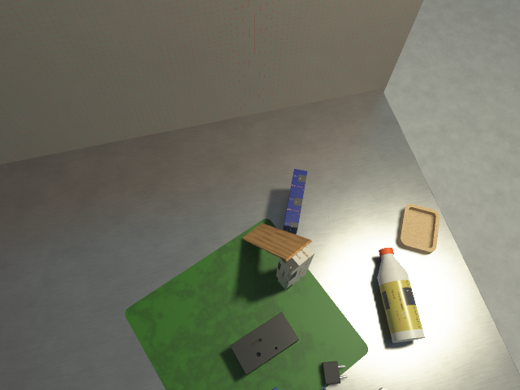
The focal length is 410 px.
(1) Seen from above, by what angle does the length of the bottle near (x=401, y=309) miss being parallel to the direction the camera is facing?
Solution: 8 degrees
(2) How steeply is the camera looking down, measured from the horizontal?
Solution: 64 degrees
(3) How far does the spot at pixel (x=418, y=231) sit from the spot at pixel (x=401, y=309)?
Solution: 8 in
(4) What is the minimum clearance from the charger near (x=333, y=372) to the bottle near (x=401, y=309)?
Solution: 4 in
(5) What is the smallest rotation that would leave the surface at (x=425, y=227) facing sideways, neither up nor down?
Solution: 90 degrees
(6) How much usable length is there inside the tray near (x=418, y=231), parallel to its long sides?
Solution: 3 in
